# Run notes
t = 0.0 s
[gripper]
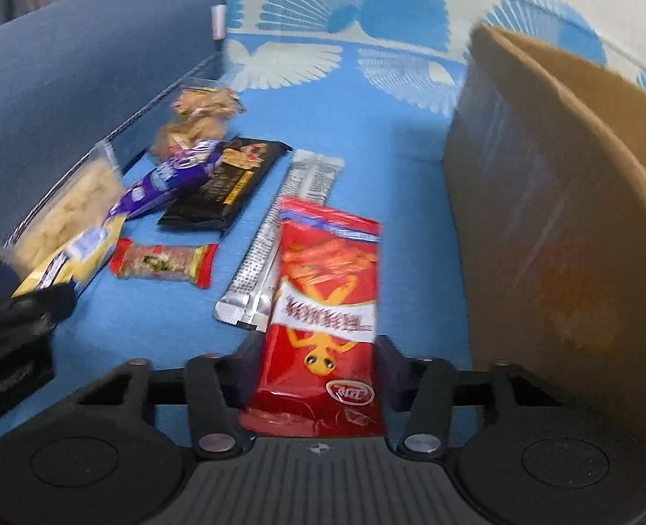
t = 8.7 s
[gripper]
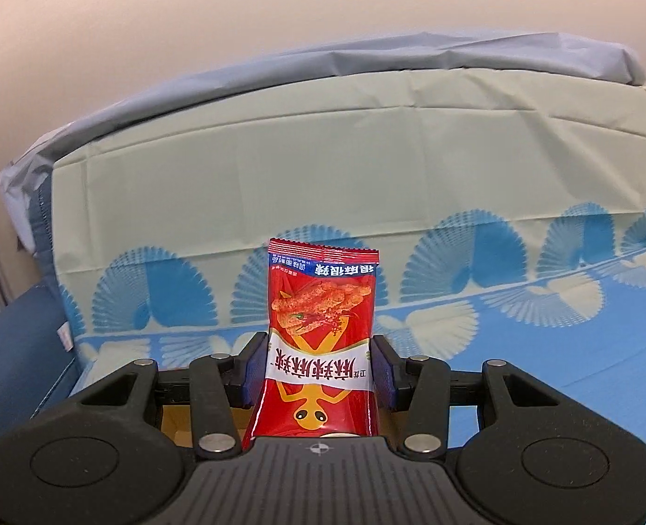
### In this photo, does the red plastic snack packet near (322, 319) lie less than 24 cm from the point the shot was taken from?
Yes.

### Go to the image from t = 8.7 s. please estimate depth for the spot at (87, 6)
55.3 cm.

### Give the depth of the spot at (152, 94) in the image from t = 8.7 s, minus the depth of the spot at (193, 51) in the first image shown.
20.1 cm.

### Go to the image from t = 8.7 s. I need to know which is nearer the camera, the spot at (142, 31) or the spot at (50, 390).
The spot at (50, 390).

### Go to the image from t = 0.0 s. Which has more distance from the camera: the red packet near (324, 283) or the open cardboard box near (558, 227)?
The red packet.

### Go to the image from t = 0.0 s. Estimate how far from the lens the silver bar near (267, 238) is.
20.8 cm.

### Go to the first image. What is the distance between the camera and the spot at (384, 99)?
37.7 cm.

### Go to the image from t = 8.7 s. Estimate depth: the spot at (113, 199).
56.6 cm.

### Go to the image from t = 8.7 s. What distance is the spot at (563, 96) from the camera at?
57.3 cm.

